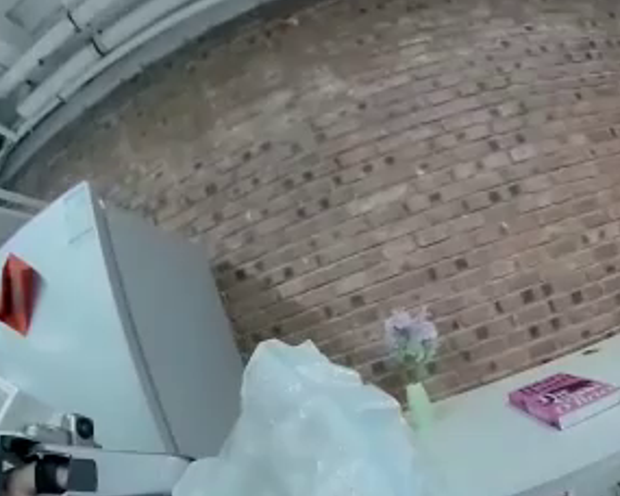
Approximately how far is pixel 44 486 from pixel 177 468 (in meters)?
0.09

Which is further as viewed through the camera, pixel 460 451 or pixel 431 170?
pixel 431 170

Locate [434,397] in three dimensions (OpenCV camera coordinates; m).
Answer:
(0.437, 0.491, 1.008)

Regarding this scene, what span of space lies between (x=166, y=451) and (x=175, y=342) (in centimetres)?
28.2

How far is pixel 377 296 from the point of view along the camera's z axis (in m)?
1.12

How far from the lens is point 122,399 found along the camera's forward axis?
0.52 metres

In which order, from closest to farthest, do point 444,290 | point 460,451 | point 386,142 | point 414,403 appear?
point 460,451 → point 414,403 → point 444,290 → point 386,142

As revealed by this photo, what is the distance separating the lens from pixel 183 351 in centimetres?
74.0

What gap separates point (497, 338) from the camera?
102.3cm

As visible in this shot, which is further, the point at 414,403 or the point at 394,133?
the point at 394,133

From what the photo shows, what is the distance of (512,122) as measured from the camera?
119.4 centimetres

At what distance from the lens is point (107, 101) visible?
5.113 feet

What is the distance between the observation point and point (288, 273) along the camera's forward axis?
1.19 meters

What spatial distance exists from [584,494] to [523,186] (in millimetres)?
1025

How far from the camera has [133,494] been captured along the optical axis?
13.0cm

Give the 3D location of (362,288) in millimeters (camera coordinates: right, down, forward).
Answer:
(182, 135, 1136)

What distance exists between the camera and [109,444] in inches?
19.74

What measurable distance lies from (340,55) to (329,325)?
3.623ft

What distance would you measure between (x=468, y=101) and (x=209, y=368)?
4.365 feet

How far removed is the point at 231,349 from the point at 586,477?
98.5 cm

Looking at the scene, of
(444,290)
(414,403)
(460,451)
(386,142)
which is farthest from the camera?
(386,142)

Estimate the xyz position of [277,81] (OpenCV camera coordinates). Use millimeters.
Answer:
(-129, -699, 1386)

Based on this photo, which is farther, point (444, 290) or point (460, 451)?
point (444, 290)
